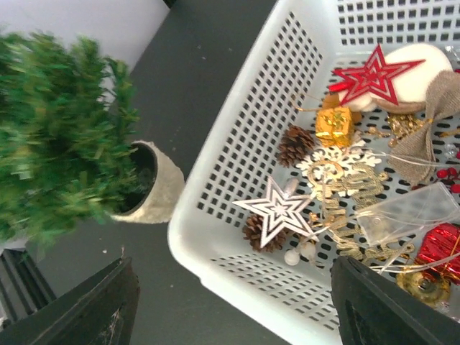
Suppose someone pokes the red star located at (373, 74) so it slides right in the picture; does it go away from the centre or toward the centre of the frame?
away from the centre
To look directly at the tree, should a person sharing the camera's viewpoint turn left or right?
left
Which direction, left or right as seen by the camera, moves the white star located at (279, 208) horizontally farther from the red star located at (373, 74)?
left
If the gold box located at (334, 124) were pushed directly away from the centre of the photo, which way would it move in the image, left or right?
right
As the camera sees it, on which side, left or right, is the white star located at (279, 208) free to be touched without a sideways swipe also catching the tree?
right
